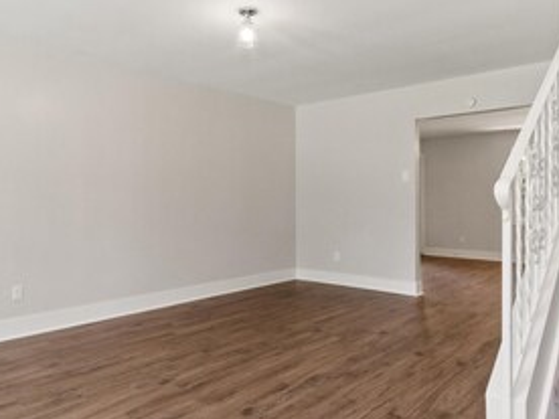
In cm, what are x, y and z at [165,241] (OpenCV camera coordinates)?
(-119, 34, 486)

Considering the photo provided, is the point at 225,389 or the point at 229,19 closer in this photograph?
the point at 225,389

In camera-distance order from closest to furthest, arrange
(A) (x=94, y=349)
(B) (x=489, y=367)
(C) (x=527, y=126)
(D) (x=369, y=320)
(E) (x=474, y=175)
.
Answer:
(C) (x=527, y=126)
(B) (x=489, y=367)
(A) (x=94, y=349)
(D) (x=369, y=320)
(E) (x=474, y=175)

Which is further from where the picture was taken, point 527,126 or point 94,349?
point 94,349

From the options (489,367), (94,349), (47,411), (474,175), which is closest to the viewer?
(47,411)

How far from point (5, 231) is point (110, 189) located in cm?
96

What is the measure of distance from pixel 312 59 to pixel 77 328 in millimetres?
3194

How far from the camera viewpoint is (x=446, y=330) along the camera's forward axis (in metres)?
3.80

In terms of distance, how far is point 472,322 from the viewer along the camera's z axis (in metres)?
4.02

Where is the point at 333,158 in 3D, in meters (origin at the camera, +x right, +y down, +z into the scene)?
(0.71, -0.66, 5.95)

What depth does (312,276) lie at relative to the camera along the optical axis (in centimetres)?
622

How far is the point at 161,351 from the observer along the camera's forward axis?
3434 mm

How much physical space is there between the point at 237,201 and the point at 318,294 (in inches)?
58.2

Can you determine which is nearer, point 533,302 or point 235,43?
point 533,302

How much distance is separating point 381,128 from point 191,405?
4.00 m

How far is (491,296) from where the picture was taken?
5111 mm

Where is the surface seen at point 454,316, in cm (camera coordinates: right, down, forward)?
(165, 100, 425)

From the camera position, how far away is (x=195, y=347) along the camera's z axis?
3515 millimetres

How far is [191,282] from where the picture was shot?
5120 millimetres

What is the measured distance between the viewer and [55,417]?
2419 mm

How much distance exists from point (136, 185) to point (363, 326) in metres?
2.57

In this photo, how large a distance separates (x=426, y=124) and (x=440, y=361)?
3619 mm

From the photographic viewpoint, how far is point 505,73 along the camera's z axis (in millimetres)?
4561
